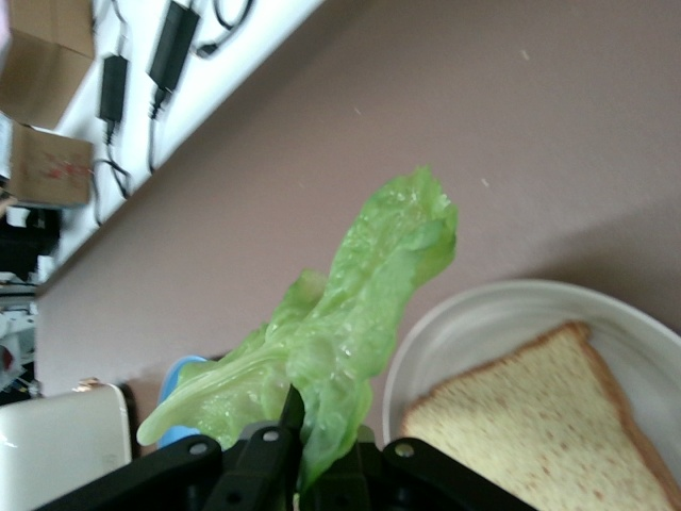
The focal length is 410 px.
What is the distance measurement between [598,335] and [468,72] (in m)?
0.19

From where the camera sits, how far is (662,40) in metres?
0.21

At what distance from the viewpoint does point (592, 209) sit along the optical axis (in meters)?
0.23

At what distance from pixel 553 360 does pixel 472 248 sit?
0.291 ft

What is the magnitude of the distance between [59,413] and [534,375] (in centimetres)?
61.4

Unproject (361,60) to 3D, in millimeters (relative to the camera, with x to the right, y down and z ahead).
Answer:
(16, -168, 350)

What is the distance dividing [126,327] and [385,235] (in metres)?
0.63

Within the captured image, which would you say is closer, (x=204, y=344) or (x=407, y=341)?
(x=407, y=341)

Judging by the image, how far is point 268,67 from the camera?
435mm

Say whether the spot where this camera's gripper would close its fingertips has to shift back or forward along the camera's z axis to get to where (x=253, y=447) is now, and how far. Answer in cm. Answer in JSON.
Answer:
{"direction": "back", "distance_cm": 5.0}

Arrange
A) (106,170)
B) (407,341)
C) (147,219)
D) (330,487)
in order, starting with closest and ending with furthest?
1. (330,487)
2. (407,341)
3. (147,219)
4. (106,170)

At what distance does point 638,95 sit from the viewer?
220 millimetres

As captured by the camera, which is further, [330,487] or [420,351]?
[420,351]

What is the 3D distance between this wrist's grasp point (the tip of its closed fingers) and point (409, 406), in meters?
0.13

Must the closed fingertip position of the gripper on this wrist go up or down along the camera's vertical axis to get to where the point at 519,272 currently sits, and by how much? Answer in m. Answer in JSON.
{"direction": "up", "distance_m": 0.051}

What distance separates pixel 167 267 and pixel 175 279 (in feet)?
0.09

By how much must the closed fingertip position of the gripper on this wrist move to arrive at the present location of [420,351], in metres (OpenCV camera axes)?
(0.064, 0.004, 0.115)

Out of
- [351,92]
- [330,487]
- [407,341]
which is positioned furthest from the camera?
[351,92]

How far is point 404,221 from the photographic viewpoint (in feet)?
0.46

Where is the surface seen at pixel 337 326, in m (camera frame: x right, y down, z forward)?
(-0.002, 0.026, 0.154)

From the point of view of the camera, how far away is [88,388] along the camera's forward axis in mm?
625

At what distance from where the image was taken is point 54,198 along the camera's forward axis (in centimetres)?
77.4

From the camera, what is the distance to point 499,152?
0.27 metres

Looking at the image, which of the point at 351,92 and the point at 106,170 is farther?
the point at 106,170

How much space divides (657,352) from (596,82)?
0.15m

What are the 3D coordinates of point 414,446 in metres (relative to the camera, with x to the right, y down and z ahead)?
(0.019, 0.051, 0.111)

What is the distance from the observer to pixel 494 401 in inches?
9.30
